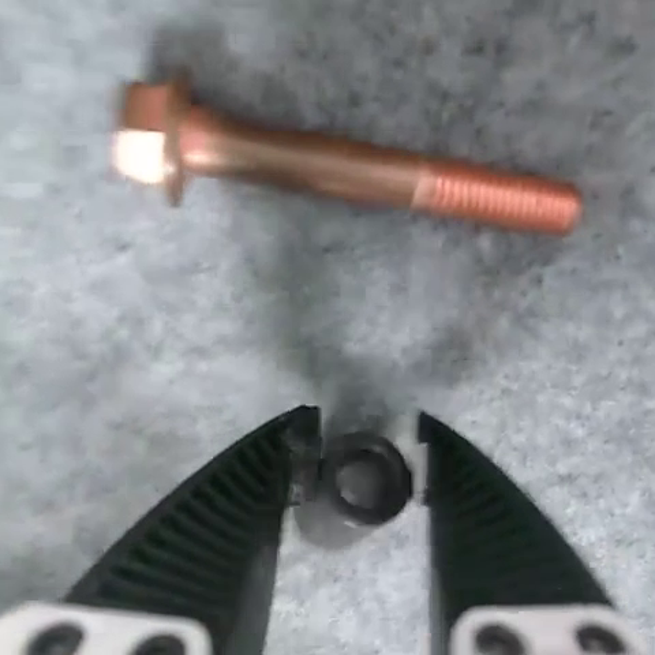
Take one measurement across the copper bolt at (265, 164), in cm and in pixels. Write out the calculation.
Actual size ≈ 6.5 cm
Edge pixels: (117, 125), (511, 230)
Size in the image = sqrt((511 - 117)^2 + (230 - 125)^2) = 408 px
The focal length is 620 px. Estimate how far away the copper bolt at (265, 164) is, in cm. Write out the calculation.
Distance = focal length * actual size / size in the image = 620 * 6.5 / 408 = 9.9 cm
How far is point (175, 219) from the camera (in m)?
0.107
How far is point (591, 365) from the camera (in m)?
0.129
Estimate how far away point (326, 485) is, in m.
0.113
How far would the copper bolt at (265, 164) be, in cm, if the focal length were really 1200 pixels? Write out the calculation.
Distance = focal length * actual size / size in the image = 1200 * 6.5 / 408 = 19.1 cm
